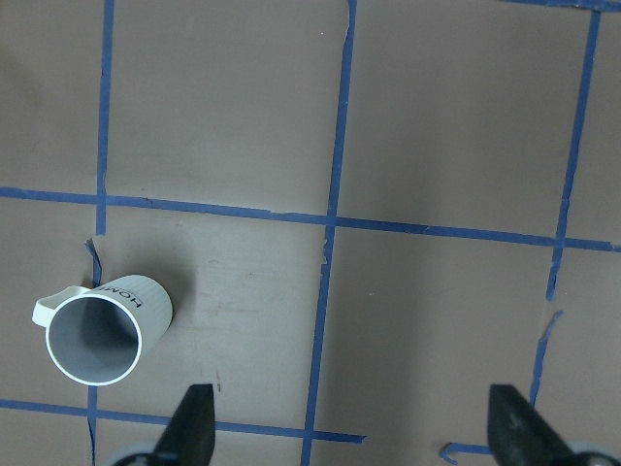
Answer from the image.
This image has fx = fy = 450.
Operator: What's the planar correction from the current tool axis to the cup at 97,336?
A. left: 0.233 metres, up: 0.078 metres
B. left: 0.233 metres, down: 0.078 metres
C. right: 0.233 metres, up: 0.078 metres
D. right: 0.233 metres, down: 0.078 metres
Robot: B. left: 0.233 metres, down: 0.078 metres
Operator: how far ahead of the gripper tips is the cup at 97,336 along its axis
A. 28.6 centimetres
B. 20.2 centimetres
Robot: A. 28.6 centimetres
